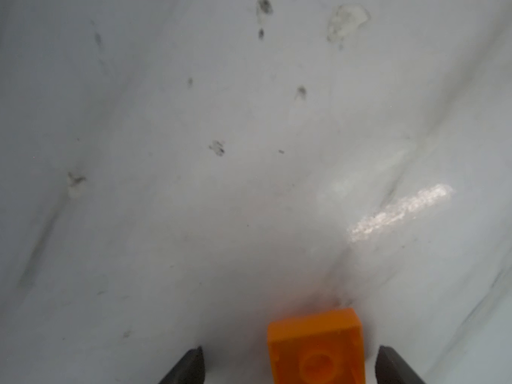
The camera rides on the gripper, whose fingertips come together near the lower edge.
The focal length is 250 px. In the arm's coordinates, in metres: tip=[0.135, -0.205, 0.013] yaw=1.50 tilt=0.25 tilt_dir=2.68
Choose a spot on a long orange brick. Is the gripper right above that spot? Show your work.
Long orange brick: pixel (318, 382)
Where the gripper would land: (292, 362)
Gap right in the picture ≈ 0.007 m
Gap up in the picture ≈ 0.003 m
Picture right, in the arm's axes = (cos(yaw), sin(yaw)) = (cos(1.50), sin(1.50)) = (0.071, 0.997)
Picture up, in the arm's axes = (-sin(yaw), cos(yaw)) = (-0.997, 0.071)
Move = gap right × picture right + gap up × picture up = 0.007 × (0.071, 0.997) + 0.003 × (-0.997, 0.071) = (-0.002, 0.007) m
Goal = tip + move = (0.135, -0.205) + (-0.002, 0.007) = (0.133, -0.198) m
Distance to move = √((-0.002)² + 0.007²) = 0.007 m
Lined up (within 0.02 m)? 0.007 < 0.02, so yes
